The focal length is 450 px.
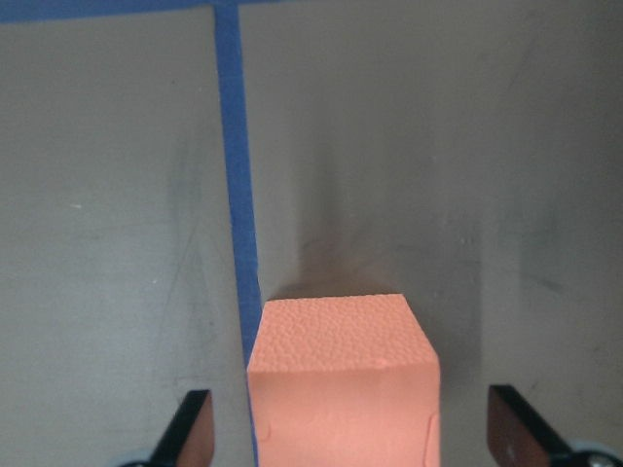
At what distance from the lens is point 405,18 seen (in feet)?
0.530

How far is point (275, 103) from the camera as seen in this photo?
16.8 cm

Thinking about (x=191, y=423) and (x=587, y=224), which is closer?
(x=191, y=423)

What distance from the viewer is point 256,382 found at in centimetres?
13.6

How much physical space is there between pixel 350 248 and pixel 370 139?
43 millimetres

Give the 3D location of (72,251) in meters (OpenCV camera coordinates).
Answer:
(-0.097, 0.007, 0.182)

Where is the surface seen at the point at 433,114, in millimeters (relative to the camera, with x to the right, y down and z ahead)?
(45, -45, 169)

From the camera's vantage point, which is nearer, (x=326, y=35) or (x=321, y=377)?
(x=321, y=377)

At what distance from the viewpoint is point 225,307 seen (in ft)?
0.613

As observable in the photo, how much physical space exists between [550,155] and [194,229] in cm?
14.1

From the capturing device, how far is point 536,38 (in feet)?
0.533

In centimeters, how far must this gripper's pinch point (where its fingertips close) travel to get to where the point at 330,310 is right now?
3.2

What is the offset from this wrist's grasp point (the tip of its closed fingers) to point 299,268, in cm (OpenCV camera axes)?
(-1.8, -4.4, 2.2)

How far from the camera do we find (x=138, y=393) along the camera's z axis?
7.73 inches

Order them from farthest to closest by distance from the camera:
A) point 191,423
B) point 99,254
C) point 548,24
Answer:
point 99,254
point 548,24
point 191,423

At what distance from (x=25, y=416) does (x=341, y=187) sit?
172 mm

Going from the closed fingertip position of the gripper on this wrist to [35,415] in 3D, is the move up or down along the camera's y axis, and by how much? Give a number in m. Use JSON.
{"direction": "down", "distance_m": 0.022}

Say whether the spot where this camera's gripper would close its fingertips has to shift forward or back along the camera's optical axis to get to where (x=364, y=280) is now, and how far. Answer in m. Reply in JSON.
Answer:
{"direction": "forward", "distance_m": 0.023}

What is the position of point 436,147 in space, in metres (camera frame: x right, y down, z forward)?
(0.047, -0.033, 0.171)

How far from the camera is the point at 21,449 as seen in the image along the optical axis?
0.667 feet

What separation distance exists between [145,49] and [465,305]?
159 millimetres

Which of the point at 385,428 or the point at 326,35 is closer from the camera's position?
the point at 385,428

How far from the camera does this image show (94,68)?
0.166m

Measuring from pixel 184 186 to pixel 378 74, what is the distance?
8.4 centimetres

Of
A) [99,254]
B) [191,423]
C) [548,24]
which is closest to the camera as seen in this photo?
[191,423]

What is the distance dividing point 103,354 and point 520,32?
0.207 m

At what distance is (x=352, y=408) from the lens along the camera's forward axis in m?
0.136
